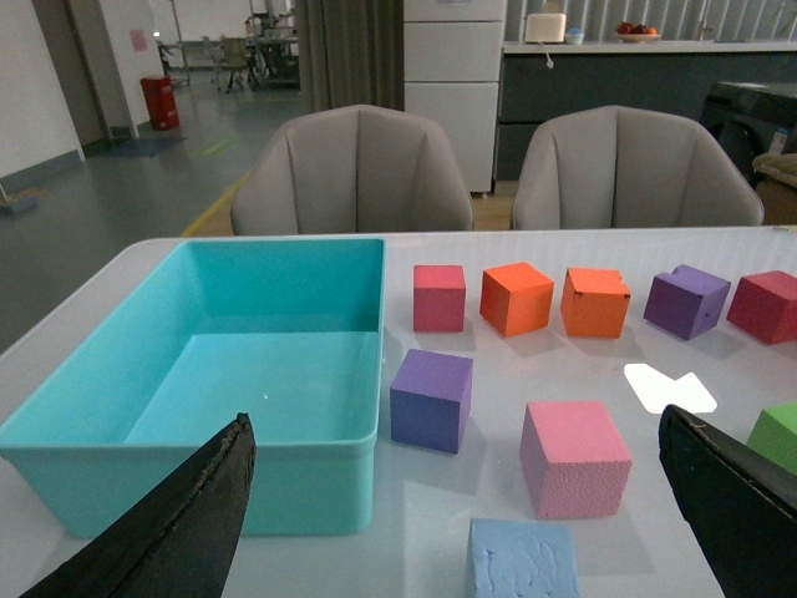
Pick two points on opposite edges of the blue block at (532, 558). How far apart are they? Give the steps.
Real size: about 5.8 cm
Opposite edges: (470, 558), (574, 558)
Apparent size = 574 - 470 = 104 px
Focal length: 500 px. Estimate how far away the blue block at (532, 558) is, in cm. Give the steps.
Distance from the camera = focal length * real size / apparent size = 500 * 5.8 / 104 = 27.9 cm
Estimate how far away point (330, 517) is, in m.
0.341
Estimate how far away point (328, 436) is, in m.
0.443
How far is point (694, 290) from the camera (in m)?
0.541
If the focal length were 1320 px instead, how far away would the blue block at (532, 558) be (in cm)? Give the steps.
Distance from the camera = focal length * real size / apparent size = 1320 * 5.8 / 104 = 73.6 cm
